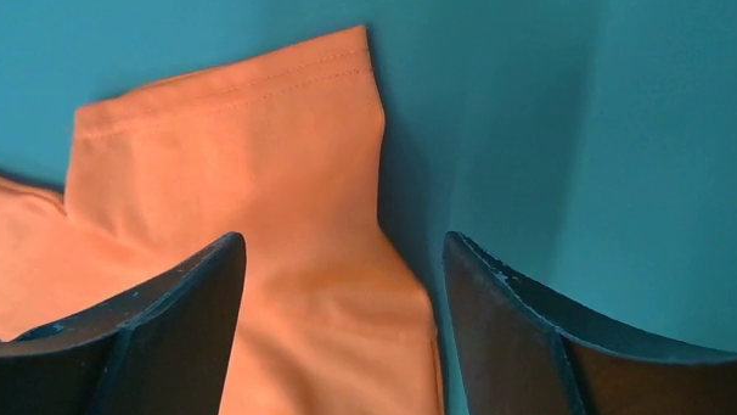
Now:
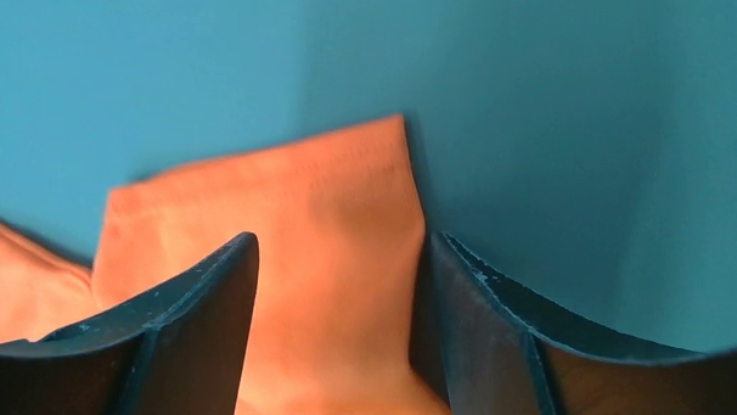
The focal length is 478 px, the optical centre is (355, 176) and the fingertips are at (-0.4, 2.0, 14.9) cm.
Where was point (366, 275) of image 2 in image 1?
[335, 164]
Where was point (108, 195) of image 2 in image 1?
[77, 113]
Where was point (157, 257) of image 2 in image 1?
[131, 167]
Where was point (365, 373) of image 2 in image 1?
[337, 242]
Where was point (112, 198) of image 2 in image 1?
[81, 116]
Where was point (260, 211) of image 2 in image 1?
[234, 117]
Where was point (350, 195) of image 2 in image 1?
[319, 97]
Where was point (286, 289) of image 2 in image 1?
[260, 184]
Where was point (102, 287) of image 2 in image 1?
[76, 200]
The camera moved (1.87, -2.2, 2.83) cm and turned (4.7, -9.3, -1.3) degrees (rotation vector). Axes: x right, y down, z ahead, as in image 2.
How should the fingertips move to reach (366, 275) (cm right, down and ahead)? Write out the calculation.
Same point in image 1: (335, 164)
Lens distortion: small
With the camera's turn undone = (335, 164) rotated by (-4.7, 9.3, 1.3) degrees = (413, 204)
Parallax in y = 204 − 275 = -71 px
Pixels from centre = 204 − 176 = 28 px
Depth = (focal length × move down − pixels from centre × move ahead) ÷ parallax = (478 × (-2.2) − 28 × 2.83) ÷ (-71) = (-1051.6 − 79.24) ÷ (-71) = -1130.84 ÷ (-71) = 15.9 cm
Right of the camera = (x − centre x) × depth ÷ focal length = (366 − 355) × 15.9 ÷ 478 = 0.4 cm
Down from the camera = (y − centre y) × depth ÷ focal length = (275 − 176) × 15.9 ÷ 478 = 3.3 cm
Offset = (right, down, depth) − fingertips = (0.4, 3.3, 15.9) − (-0.4, 2.0, 14.9) = (0.8, 1.3, 1.0) cm
Between the fingers? maybe
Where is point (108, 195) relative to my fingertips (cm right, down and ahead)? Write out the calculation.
Same point in image 1: (77, 113)
Lens distortion: small
With the camera's turn undone = (77, 113) rotated by (-4.7, 9.3, 1.3) degrees = (175, 151)
Parallax in x = 175 − 108 = 67 px
Pixels from centre = 175 − 355 = -180 px
Depth = (focal length × move right − pixels from centre × move ahead) ÷ parallax = (478 × 1.87 − (-180) × 2.83) ÷ 67 = (893.86 − (-509.4)) ÷ 67 = 1403.26 ÷ 67 = 20.9 cm
Right of the camera = (x − centre x) × depth ÷ focal length = (108 − 355) × 20.9 ÷ 478 = -10.8 cm
Down from the camera = (y − centre y) × depth ÷ focal length = (195 − 176) × 20.9 ÷ 478 = 0.8 cm
Offset = (right, down, depth) − fingertips = (-10.8, 0.8, 20.9) − (-0.4, 2.0, 14.9) = (-10.4, -1.2, 6.0) cm
Between the fingers? no
